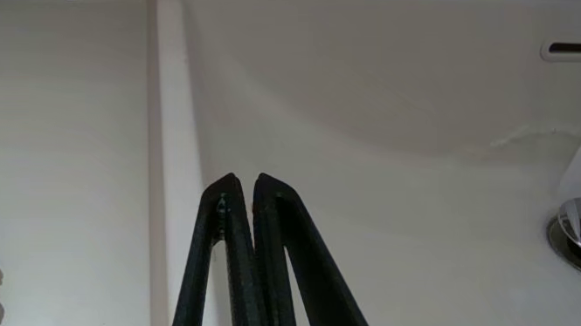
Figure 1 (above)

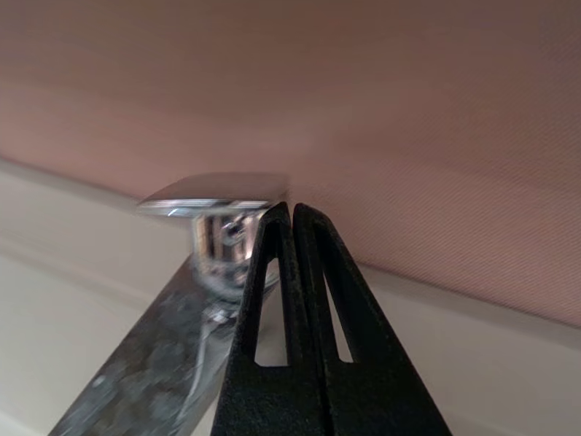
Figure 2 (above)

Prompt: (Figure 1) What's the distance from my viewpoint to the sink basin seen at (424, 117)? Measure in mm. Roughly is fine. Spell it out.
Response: four hundred fifty-three millimetres

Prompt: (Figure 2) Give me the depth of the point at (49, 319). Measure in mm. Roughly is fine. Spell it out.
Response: three hundred twenty-four millimetres

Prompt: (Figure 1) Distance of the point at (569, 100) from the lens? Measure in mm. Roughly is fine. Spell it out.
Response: four hundred seventy-five millimetres

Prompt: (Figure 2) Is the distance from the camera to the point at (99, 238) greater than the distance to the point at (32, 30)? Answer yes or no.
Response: yes

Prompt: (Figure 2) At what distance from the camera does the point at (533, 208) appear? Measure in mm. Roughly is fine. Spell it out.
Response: one hundred ninety-one millimetres

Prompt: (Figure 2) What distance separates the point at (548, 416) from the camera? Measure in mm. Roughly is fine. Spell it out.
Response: two hundred thirty-six millimetres

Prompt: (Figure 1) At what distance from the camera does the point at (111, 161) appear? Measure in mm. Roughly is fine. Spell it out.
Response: three hundred twenty-six millimetres

